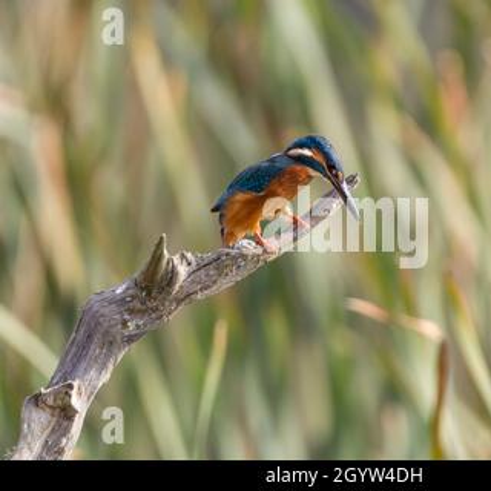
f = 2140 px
Question: depth from camera for the bird
In centimetres, please. A rough figure will do.
Answer: The depth is 157cm.

Question: depth from camera for the weathered driftwood
In centimetres, please. A rough figure will do.
Answer: The depth is 143cm.

Question: depth from camera for point 484,247
In centimetres, please. A rough figure will do.
Answer: The depth is 235cm.

Question: depth from camera for point 405,356
In centimetres, please. A rough figure will do.
Answer: The depth is 231cm.

Question: depth from camera for point 79,346
In centimetres, please. A rough figure will do.
Answer: The depth is 143cm.

